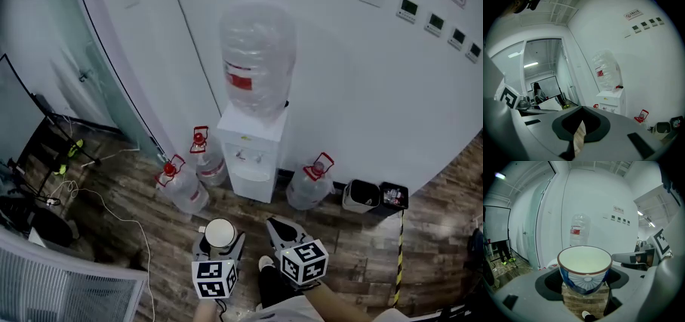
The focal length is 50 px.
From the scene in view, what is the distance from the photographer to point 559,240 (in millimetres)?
775

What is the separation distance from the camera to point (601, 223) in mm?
764

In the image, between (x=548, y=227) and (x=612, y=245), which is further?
(x=612, y=245)

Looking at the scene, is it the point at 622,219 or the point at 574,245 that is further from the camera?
the point at 622,219

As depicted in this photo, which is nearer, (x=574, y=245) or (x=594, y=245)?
(x=574, y=245)

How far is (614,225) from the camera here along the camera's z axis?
0.77 metres

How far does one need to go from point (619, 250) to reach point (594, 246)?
53.8cm

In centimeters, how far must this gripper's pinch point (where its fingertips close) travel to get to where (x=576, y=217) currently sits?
55.8

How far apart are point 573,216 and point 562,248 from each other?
558 mm

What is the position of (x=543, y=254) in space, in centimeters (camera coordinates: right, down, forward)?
(-70.2, 22.2, 66.1)

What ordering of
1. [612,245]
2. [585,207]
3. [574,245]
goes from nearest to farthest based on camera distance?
[574,245], [585,207], [612,245]

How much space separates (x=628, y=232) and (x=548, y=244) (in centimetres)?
159.6

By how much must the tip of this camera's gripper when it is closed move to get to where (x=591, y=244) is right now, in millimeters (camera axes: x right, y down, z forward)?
(118, -5, 705)

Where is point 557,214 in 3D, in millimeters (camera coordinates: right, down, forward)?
(-468, -483, 701)

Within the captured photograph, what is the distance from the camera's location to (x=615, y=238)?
2.648 ft

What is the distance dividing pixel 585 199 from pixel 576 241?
76.4 cm

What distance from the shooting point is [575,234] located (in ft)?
1.81

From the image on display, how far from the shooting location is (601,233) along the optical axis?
79.1 centimetres

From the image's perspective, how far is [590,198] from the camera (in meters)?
0.68

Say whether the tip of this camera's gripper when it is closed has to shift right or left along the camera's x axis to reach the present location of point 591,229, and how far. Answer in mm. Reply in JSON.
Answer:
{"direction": "right", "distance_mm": 119}

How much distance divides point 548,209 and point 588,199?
709 millimetres

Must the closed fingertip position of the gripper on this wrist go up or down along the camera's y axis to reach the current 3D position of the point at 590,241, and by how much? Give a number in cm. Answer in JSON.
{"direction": "up", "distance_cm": 5.5}

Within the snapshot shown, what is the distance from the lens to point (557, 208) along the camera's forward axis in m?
0.68

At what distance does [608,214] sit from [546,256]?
1.37 m

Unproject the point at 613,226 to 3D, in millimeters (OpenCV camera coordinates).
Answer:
(540, -275, 774)

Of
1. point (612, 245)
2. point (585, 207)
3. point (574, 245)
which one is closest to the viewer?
point (574, 245)

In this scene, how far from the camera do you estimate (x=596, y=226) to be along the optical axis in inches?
30.28
